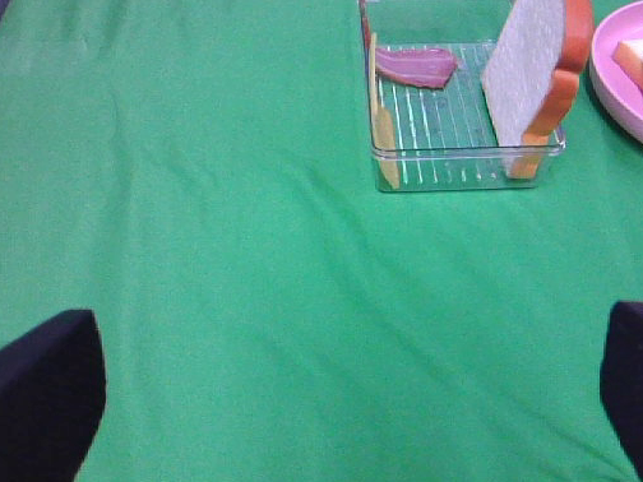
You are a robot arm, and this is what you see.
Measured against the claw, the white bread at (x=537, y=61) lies right.
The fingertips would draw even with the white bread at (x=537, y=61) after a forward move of 31.8 centimetres.
